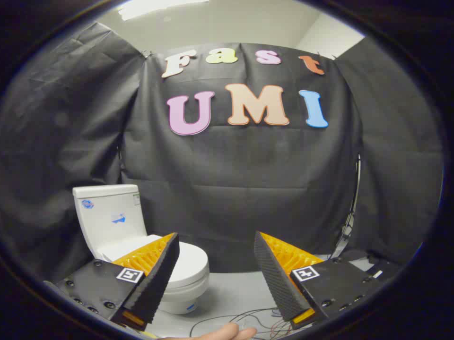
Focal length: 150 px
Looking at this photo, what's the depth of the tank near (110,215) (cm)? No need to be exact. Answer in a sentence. The range from the camera to the tank near (110,215) is 52 cm.
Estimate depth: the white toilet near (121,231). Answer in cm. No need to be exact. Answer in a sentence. As far as I can tell, the white toilet near (121,231) is 55 cm from the camera.
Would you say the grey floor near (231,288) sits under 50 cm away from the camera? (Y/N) N
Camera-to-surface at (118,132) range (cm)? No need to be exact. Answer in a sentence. The camera sees the surface at (118,132) at a depth of 82 cm.
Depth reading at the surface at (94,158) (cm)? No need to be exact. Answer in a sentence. From where the picture was taken, the surface at (94,158) is about 63 cm away.
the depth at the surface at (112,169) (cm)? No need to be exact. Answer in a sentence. In camera coordinates, the surface at (112,169) has a depth of 78 cm.
